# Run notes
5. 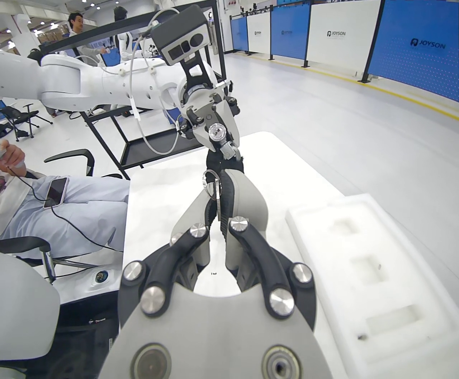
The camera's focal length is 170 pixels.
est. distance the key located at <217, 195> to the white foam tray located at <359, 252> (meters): 0.37
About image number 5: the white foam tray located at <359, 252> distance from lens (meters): 0.32
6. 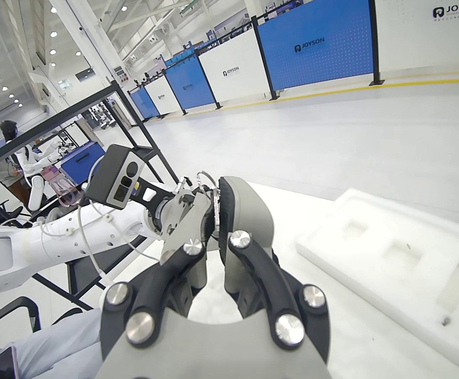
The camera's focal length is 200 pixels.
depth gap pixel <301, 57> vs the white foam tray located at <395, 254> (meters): 2.66
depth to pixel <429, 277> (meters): 0.30
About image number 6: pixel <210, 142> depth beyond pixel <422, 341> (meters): 2.80
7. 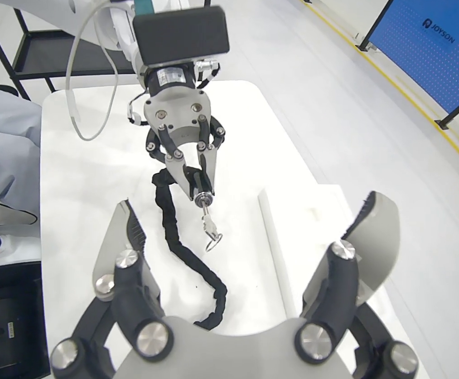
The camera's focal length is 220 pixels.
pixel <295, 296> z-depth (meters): 0.37
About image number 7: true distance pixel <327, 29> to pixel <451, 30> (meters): 1.56
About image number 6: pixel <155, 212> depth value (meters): 0.30
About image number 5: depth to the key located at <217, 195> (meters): 0.11
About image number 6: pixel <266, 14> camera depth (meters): 2.96
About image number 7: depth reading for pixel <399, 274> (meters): 1.13
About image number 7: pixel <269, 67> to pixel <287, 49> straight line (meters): 0.56
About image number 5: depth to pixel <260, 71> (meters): 4.00
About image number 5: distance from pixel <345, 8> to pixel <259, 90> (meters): 2.06
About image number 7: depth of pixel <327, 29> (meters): 3.02
